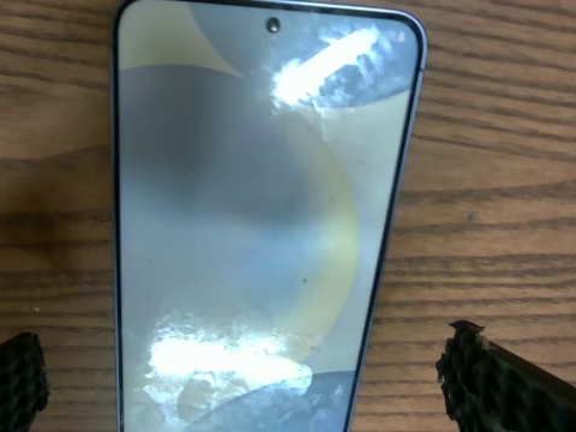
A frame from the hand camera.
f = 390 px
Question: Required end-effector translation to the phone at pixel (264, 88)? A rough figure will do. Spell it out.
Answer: Right zero inches, up two inches, forward one inch

